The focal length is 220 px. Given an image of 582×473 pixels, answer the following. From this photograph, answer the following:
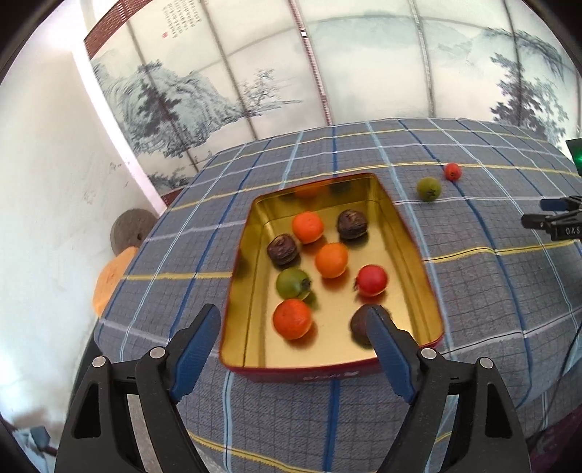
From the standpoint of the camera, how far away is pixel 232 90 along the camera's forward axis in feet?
3.22

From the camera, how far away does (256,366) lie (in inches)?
7.56

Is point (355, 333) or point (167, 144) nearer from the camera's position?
point (355, 333)

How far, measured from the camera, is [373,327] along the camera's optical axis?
95 mm

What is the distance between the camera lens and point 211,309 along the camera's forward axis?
10.1 centimetres

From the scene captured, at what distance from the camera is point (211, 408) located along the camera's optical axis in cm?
17.1

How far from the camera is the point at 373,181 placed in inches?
10.98

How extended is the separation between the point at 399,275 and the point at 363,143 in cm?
37.6

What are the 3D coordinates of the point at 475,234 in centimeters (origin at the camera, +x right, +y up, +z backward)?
(23.3, 1.5, -21.4)

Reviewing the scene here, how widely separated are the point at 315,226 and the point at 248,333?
0.15 meters

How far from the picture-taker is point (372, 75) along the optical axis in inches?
27.20

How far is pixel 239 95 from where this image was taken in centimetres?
100.9

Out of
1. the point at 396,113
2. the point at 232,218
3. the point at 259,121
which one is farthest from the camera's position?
the point at 259,121

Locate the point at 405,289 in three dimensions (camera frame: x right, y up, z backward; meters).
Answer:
(0.116, -0.043, -0.205)

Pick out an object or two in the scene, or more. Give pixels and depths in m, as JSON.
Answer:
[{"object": "small red fruit", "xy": [453, 171], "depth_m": 0.281}, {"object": "painted landscape screen", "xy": [254, 73], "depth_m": 0.859}, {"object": "green fruit", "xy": [429, 188], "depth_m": 0.261}]

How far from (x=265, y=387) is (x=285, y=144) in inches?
23.18

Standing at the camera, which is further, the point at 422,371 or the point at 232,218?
the point at 232,218

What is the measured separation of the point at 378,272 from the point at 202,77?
134.7 centimetres
